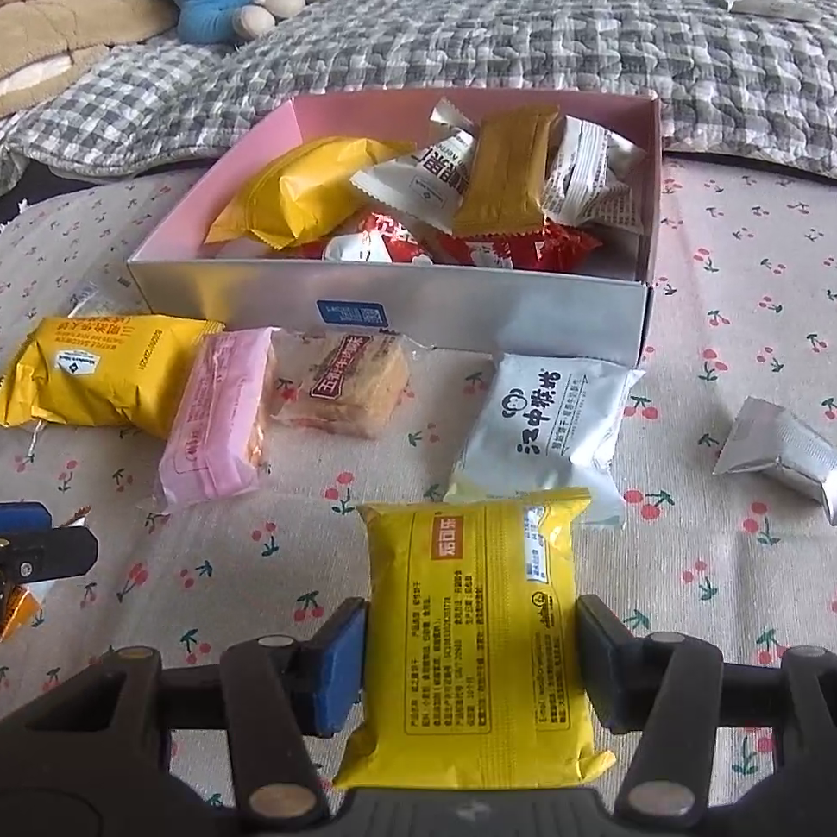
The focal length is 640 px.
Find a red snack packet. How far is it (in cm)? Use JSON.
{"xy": [554, 249], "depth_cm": 28.0}
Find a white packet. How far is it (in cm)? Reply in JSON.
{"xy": [550, 420], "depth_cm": 22.4}
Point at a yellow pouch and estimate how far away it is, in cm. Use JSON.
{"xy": [300, 194], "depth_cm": 30.5}
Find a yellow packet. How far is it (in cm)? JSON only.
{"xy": [79, 370], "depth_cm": 24.9}
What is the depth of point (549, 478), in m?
0.21
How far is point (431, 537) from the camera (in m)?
0.14
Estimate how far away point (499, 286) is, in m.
0.24
